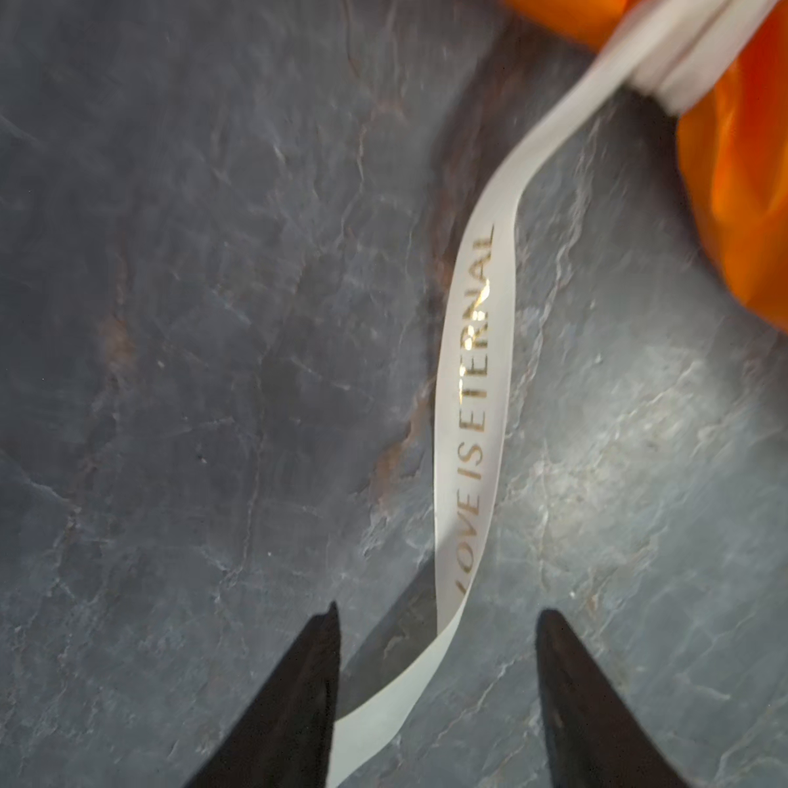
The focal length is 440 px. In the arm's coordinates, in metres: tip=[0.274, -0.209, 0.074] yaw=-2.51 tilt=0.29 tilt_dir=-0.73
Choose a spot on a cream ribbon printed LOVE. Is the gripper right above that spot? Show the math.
Cream ribbon printed LOVE: pixel (676, 42)
Going straight down, the gripper lands at: (434, 506)
Error right in the picture ≈ 0.050 m
Error up in the picture ≈ 0.116 m
Picture right, in the arm's axes = (cos(yaw), sin(yaw)) = (cos(-2.51), sin(-2.51)) = (-0.807, -0.590)
Picture up, in the arm's axes = (-sin(yaw), cos(yaw)) = (0.590, -0.807)
Move = error right × picture right + error up × picture up = 0.050 × (-0.807, -0.590) + 0.116 × (0.590, -0.807) = (0.028, -0.123) m
New position = tip + move = (0.274, -0.209) + (0.028, -0.123) = (0.302, -0.332) m
Distance to move = √(0.028² + (-0.123)²) = 0.126 m
Lined up (within 0.02 m)? 0.126 ≥ 0.02, so no
